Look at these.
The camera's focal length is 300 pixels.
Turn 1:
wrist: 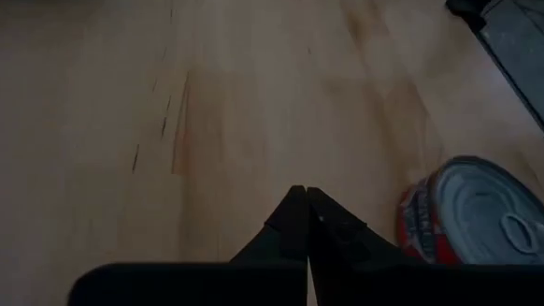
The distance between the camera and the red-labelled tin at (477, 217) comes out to 14.4 cm.
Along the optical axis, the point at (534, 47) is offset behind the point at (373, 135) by 255.0 cm.
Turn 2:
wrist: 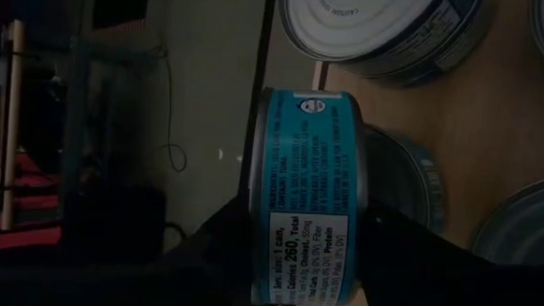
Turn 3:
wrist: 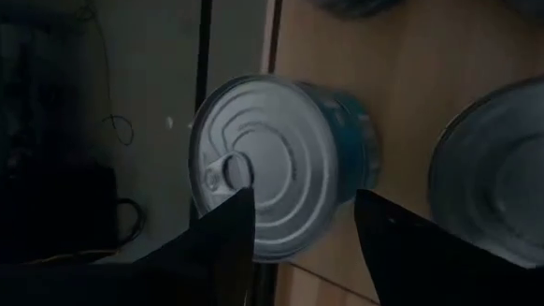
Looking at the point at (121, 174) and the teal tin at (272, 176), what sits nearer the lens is the teal tin at (272, 176).
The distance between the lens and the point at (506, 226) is 11.1 cm.
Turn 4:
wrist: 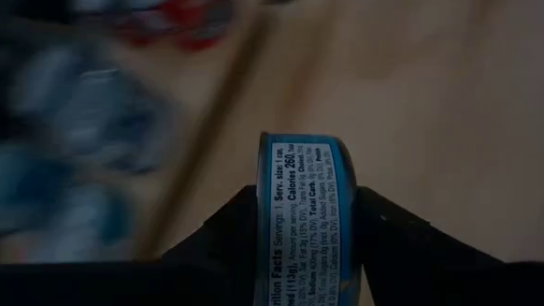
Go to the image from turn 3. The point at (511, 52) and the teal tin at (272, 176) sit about 12.2 cm from each other.
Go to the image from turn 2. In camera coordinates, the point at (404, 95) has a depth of 17.1 cm.
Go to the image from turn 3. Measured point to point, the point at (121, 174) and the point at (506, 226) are 215.4 cm apart.
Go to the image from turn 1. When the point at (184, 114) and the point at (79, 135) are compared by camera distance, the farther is the point at (184, 114).
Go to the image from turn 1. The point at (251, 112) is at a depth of 17.6 cm.
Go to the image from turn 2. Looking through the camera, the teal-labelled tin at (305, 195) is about 8.3 cm away.
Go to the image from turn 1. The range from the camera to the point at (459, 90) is 27.4 cm.
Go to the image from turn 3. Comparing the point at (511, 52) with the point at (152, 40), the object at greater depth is the point at (152, 40).
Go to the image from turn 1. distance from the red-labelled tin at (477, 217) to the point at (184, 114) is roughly 15.7 cm
